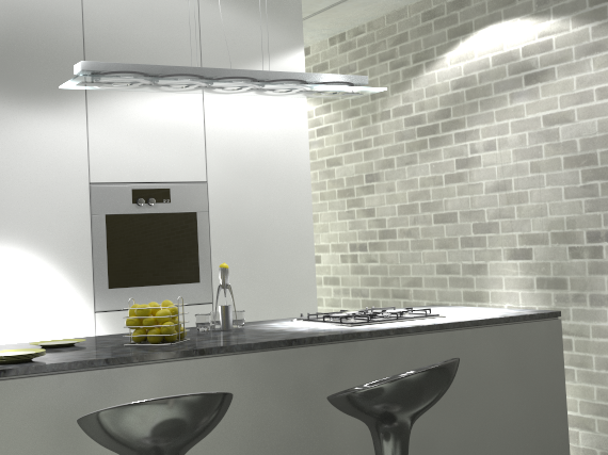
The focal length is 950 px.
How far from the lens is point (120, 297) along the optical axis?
5.15m

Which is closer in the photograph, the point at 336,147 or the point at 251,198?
the point at 251,198

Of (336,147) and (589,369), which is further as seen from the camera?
(336,147)

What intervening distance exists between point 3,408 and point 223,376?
77 cm

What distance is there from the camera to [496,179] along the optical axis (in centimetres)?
599

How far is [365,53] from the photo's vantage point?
23.6 feet

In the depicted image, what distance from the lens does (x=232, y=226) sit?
18.1ft

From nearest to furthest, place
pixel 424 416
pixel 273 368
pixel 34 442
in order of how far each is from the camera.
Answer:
pixel 34 442
pixel 273 368
pixel 424 416

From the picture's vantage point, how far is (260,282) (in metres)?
5.60

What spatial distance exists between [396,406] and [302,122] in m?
3.07

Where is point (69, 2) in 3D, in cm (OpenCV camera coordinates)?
(-127, -122, 508)

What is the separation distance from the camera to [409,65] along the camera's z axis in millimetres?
6724

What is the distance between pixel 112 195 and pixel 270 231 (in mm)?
1003

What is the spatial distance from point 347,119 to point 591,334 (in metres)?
2.82

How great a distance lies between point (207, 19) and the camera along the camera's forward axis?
5.49 metres

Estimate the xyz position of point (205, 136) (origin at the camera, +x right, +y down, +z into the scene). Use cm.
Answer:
(-57, -53, 546)

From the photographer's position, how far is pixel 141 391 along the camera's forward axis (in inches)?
126

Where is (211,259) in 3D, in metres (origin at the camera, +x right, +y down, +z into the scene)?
(-0.53, 0.18, 5.44)

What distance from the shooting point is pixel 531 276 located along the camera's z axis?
5761 millimetres

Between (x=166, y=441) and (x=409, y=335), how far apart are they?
4.66 ft

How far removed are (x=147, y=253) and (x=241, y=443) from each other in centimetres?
206

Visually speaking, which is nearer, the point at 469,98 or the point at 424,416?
the point at 424,416

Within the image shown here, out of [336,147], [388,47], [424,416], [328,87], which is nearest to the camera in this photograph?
[424,416]
